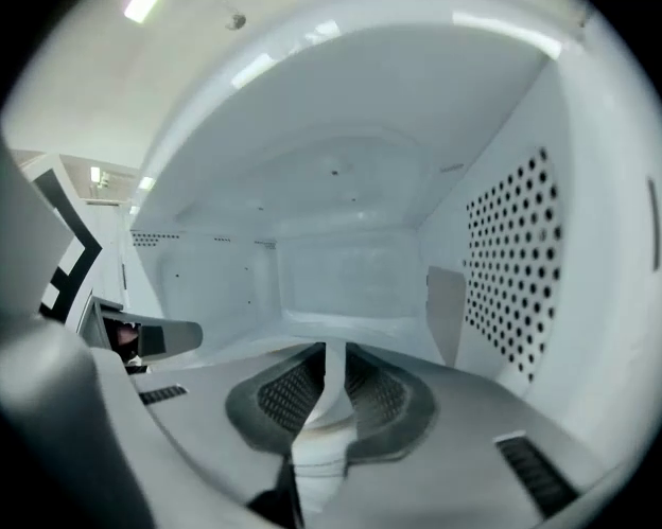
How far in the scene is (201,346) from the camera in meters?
0.188

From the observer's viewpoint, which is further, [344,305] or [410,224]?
[344,305]

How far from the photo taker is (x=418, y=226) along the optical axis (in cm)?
24.2

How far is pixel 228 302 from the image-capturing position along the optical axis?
25.8 cm

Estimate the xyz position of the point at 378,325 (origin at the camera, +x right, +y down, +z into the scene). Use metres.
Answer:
(0.091, 0.119, 0.290)

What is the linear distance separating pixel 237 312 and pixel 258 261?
0.112m

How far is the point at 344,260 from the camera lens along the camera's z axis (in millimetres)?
312

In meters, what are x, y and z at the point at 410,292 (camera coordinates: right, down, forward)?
(0.144, 0.051, 0.272)

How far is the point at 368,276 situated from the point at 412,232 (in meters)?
0.113

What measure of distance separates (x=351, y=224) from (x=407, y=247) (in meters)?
0.109

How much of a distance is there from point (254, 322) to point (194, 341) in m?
0.131

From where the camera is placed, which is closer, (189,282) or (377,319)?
(189,282)

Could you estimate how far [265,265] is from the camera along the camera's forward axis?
34.0cm

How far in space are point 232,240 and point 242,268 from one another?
2.45 inches

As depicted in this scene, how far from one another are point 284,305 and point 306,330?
3.70 inches

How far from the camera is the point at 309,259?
13.25 inches

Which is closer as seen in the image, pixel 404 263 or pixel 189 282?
pixel 189 282

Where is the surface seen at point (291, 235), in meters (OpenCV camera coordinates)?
(-0.081, -0.058, 0.318)

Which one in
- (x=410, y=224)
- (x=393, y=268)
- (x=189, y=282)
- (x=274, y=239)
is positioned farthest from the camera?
(x=274, y=239)

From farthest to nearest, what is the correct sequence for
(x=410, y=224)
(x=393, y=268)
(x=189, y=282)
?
(x=393, y=268) → (x=410, y=224) → (x=189, y=282)

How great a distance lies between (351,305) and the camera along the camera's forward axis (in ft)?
1.046

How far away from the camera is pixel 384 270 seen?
287 mm

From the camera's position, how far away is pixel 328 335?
0.901 ft
